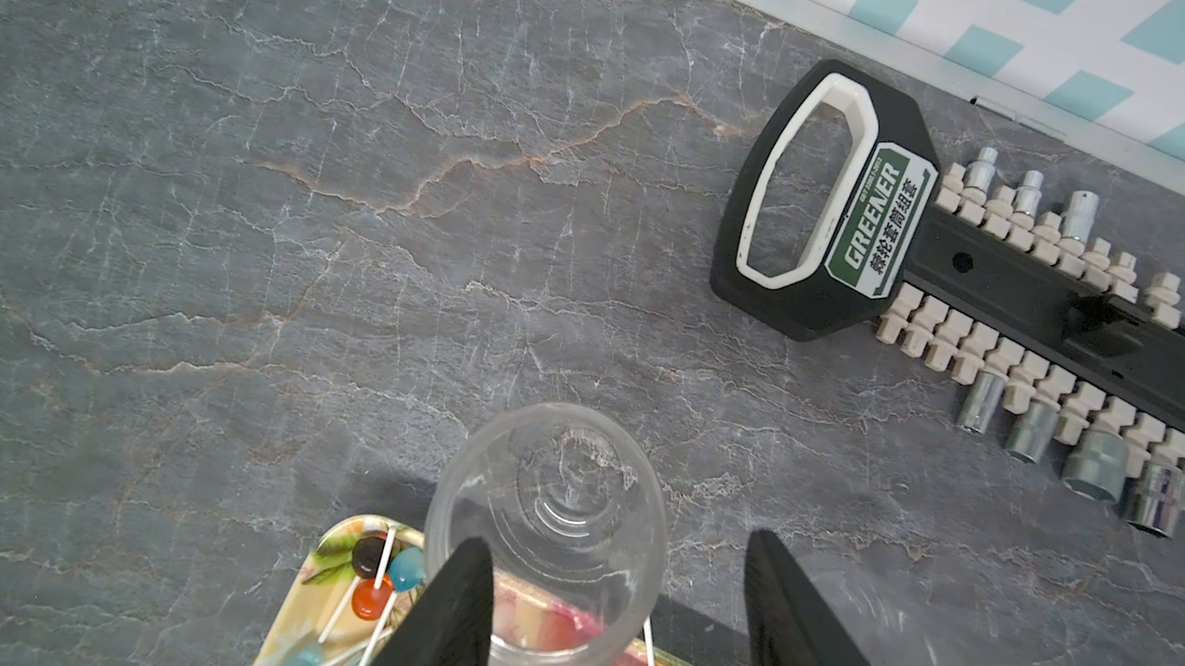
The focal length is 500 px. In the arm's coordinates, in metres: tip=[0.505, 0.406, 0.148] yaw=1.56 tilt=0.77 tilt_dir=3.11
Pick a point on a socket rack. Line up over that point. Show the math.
Socket rack: at (992, 294)
Where the gripper would land: (609, 513)
Error right in the image ≈ 0.174 m
Error up in the image ≈ 0.089 m
Image right, in the arm's axes = (cos(yaw), sin(yaw)) = (cos(1.56), sin(1.56)) = (0.011, 1.000)
Image up, in the arm's axes = (-sin(yaw), cos(yaw)) = (-1.000, 0.011)
Move = error right × image right + error up × image up = 0.174 × (0.011, 1.000) + 0.089 × (-1.000, 0.011) = (-0.087, 0.175) m
New position = tip + move = (0.505, 0.406) + (-0.087, 0.175) = (0.418, 0.581) m
Distance to move = √((-0.087)² + 0.175²) = 0.195 m
Already lined up (within 0.02 m)? 0.195 ≥ 0.02, so no
